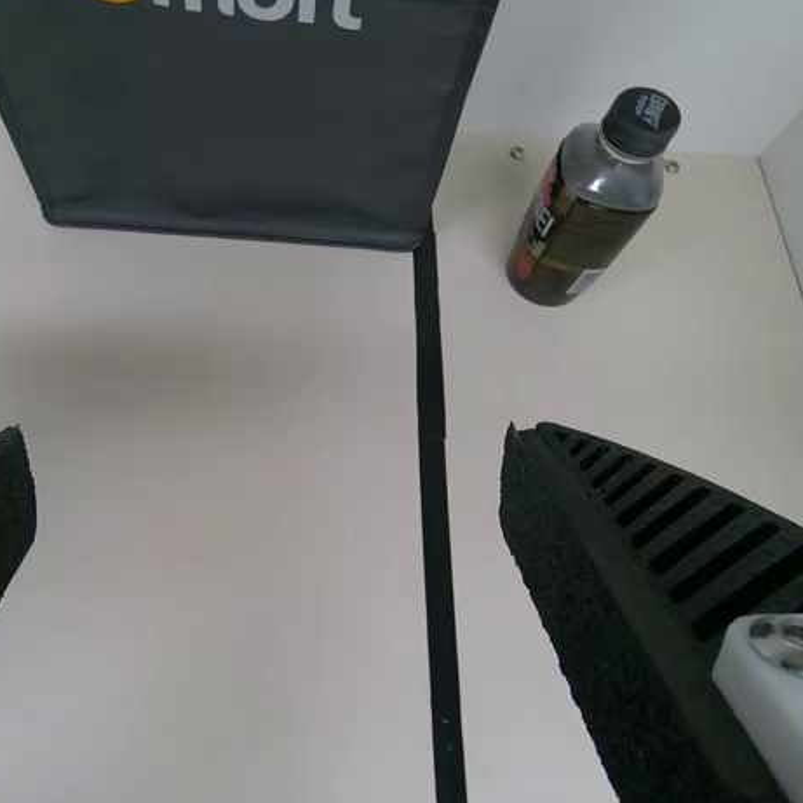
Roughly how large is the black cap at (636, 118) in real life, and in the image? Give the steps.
Physical size ≈ 4.0 cm
Edges: (613, 103), (670, 141)
Size in pixels = √((670 - 613)² + (141 - 103)²) = 69 px
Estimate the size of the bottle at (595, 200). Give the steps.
Physical size ≈ 16.3 cm
Edges: (544, 303), (651, 90)
Size in pixels = √((651 - 544)² + (303 - 90)²) = 238 px
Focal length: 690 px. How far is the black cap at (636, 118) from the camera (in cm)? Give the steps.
Distance = focal length × physical size / size in pixels = 690 × 4.0 / 69 = 40.0 cm
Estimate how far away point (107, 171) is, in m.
0.487
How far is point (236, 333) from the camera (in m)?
0.499
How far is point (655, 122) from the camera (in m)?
0.394
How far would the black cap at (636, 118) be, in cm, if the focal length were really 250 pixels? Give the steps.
Distance = focal length × physical size / size in pixels = 250 × 4.0 / 69 = 14.5 cm
